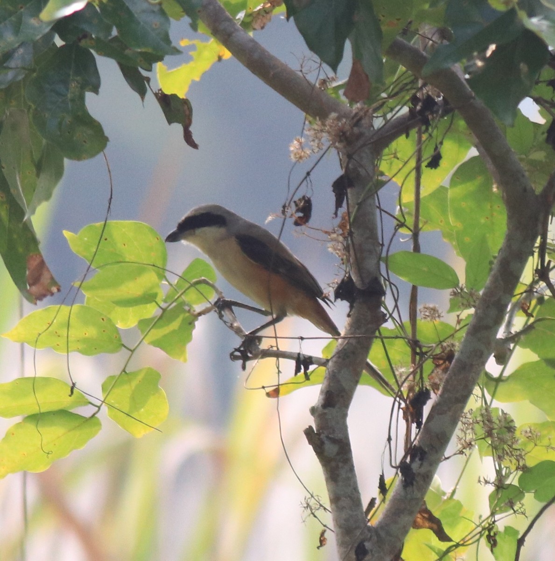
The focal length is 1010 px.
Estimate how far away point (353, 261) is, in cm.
72.1
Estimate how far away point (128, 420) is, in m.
0.75
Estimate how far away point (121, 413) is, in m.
0.75
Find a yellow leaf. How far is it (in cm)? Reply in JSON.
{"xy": [192, 67], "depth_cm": 80.5}
